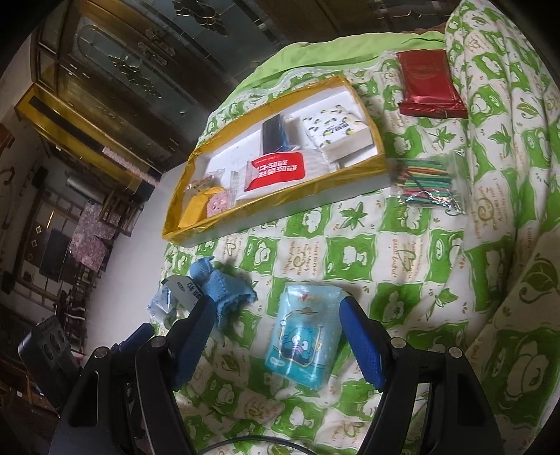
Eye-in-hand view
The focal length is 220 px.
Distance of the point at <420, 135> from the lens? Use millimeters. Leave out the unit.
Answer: 156
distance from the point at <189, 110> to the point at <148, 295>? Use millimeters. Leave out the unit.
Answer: 1468
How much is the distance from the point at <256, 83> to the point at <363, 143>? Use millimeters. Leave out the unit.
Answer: 286
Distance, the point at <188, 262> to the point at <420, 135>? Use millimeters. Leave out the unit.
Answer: 329
